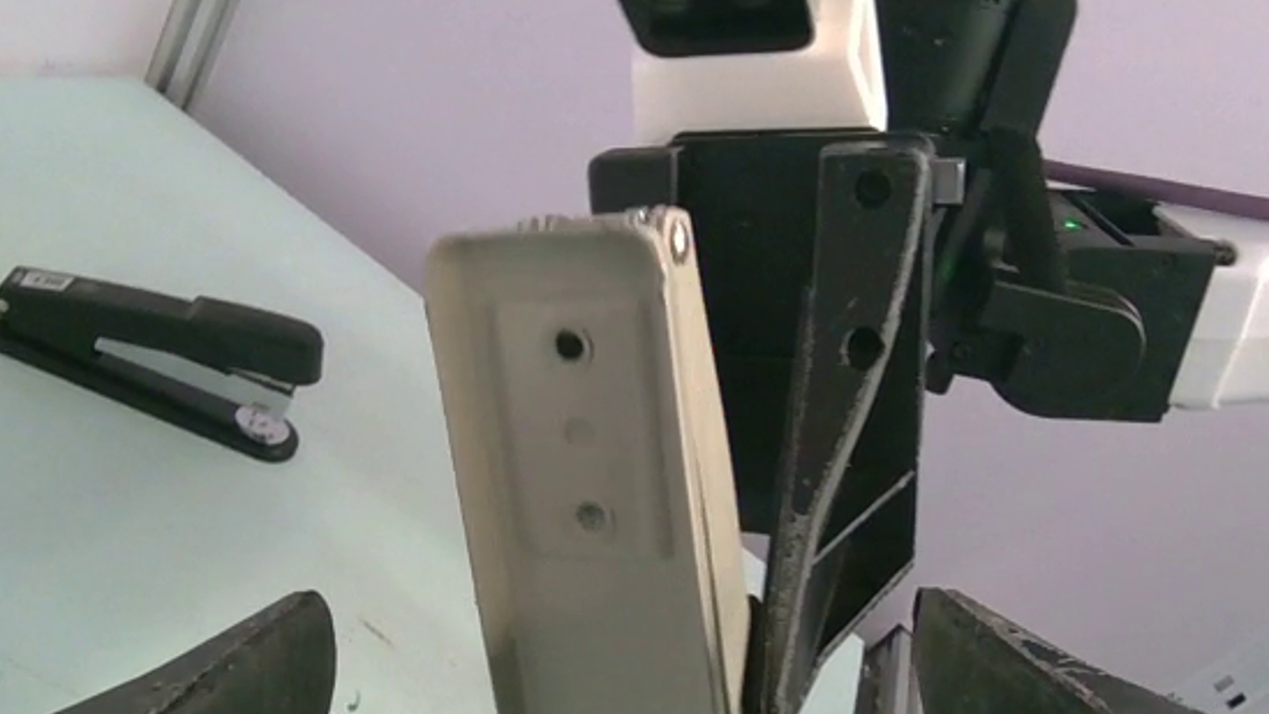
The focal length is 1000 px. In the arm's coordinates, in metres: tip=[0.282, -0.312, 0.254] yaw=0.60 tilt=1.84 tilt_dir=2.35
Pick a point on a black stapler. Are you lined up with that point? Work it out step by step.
Black stapler: at (202, 361)
Spot straight below the gripper: below the picture
Error right in the picture ≈ -0.120 m
Error up in the picture ≈ 0.327 m
Picture right, in the arm's axes = (cos(yaw), sin(yaw)) = (cos(0.60), sin(0.60)) = (0.825, 0.565)
Picture up, in the arm's axes = (-sin(yaw), cos(yaw)) = (-0.565, 0.825)
Move = error right * picture right + error up * picture up = -0.120 * (0.825, 0.565) + 0.327 * (-0.565, 0.825) = (-0.284, 0.202) m
New position = tip + move = (0.282, -0.312) + (-0.284, 0.202) = (-0.002, -0.110) m
Distance to move = sqrt((-0.284)^2 + 0.202^2) = 0.349 m
Lined up (within 0.02 m)? 0.349 >= 0.02, so no
